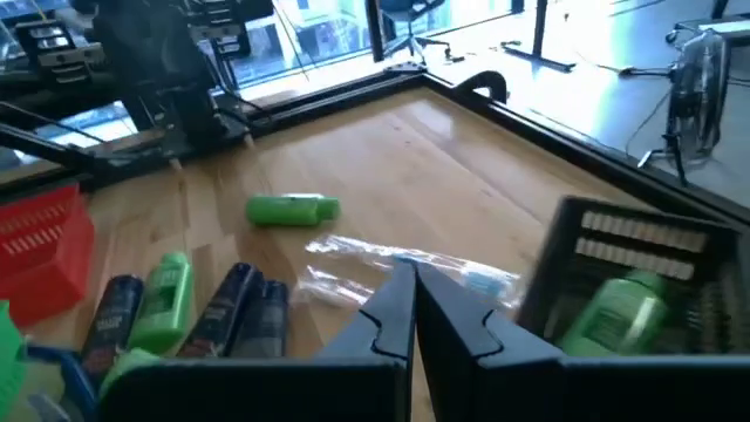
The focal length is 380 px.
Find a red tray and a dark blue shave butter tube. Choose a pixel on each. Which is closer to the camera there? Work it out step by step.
Red tray: pixel (45, 222), depth ≈ 41.6 cm
Dark blue shave butter tube: pixel (261, 334), depth ≈ 27.1 cm
Depths: 27.1 < 41.6
Closer: dark blue shave butter tube
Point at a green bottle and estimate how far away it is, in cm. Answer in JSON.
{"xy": [615, 327], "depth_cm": 23.3}
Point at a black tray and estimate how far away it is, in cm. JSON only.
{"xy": [607, 239], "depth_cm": 29.0}
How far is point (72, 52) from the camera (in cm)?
33.4
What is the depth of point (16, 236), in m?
0.410
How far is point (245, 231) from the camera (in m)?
0.405
